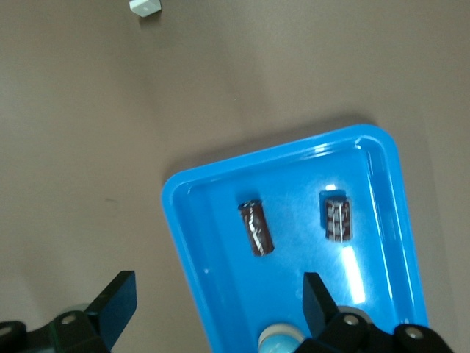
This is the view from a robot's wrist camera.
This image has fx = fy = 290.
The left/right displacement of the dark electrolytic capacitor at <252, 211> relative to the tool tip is 2.7 centimetres right.
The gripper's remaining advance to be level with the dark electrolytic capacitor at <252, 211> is 16.2 centimetres.
